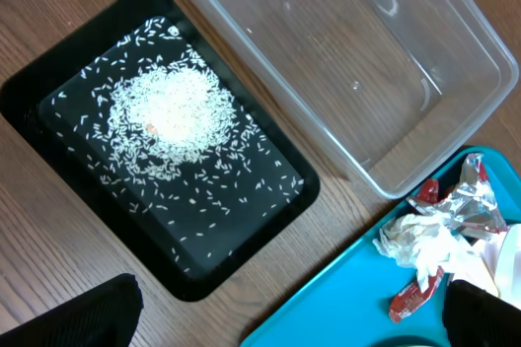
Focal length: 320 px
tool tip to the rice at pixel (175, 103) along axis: 11 inches
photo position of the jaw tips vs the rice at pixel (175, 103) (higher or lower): lower
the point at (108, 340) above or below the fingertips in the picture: below
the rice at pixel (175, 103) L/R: left
